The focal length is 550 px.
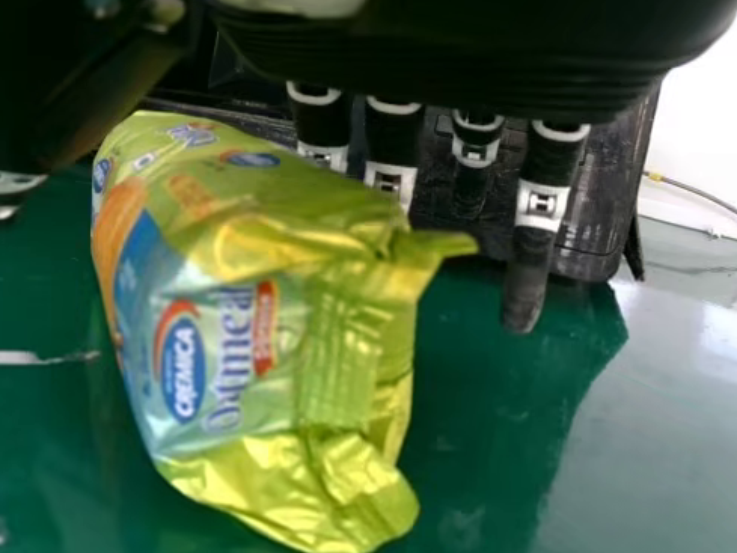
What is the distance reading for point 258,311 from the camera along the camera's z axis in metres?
0.074

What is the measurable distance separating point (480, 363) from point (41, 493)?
121 mm

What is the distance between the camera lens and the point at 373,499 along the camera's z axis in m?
0.079

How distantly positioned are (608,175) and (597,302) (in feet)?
0.204

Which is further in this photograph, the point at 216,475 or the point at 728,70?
the point at 728,70

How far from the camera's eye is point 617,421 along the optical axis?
0.139 m

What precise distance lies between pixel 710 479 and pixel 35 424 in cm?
15.0

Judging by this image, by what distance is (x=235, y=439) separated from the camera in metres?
0.077

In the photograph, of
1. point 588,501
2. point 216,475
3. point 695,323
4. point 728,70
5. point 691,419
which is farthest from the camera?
point 728,70

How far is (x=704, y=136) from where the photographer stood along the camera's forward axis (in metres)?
0.644

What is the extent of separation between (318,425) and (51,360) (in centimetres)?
7.8

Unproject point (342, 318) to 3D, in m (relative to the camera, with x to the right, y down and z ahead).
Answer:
(-0.004, 0.006, 0.078)

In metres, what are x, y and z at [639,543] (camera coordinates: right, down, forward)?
(0.051, 0.054, 0.092)

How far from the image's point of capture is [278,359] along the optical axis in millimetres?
77

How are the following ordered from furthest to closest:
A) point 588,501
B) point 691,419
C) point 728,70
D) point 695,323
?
point 728,70 → point 695,323 → point 691,419 → point 588,501

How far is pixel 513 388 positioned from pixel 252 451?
94mm

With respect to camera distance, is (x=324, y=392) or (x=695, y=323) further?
(x=695, y=323)

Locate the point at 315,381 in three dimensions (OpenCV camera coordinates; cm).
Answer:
(-0.8, 1.5, 7.9)

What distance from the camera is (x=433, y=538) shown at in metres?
0.091

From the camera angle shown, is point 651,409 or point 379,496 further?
point 651,409

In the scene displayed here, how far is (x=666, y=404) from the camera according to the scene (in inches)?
5.93

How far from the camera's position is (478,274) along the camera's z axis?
0.252m
